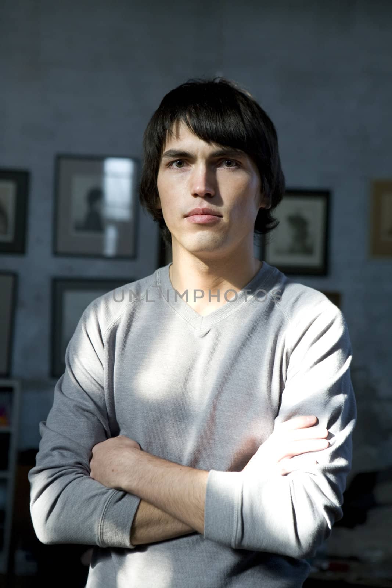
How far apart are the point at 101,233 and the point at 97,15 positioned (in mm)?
1573

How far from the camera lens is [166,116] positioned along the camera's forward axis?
1462 millimetres

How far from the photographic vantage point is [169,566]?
1.22 metres

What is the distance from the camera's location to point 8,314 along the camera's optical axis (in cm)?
412

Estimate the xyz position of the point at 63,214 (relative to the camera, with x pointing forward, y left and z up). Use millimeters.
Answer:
(4164, 945, 562)

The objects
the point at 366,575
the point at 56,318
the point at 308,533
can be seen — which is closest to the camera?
the point at 308,533

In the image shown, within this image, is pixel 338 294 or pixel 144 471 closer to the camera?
pixel 144 471

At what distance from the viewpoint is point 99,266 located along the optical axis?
4.22 metres

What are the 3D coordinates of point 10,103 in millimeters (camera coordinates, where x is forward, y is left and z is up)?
(4172, 1318, 1356)

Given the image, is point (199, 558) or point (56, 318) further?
point (56, 318)

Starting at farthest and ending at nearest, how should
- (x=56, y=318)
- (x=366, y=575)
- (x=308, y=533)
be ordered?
1. (x=56, y=318)
2. (x=366, y=575)
3. (x=308, y=533)

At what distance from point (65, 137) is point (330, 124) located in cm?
192

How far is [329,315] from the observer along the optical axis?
4.39ft

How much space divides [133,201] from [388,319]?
2.05 metres

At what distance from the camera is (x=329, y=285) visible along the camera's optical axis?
170 inches

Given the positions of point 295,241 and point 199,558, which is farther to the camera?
point 295,241

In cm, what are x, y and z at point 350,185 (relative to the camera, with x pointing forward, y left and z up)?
(432, -114, 80)

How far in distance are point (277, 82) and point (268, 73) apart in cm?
9

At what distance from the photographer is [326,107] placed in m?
4.31

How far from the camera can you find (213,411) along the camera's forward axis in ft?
4.25

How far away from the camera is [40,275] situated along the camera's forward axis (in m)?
4.19

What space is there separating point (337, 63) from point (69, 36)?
6.39 feet

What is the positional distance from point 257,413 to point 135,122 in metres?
3.34
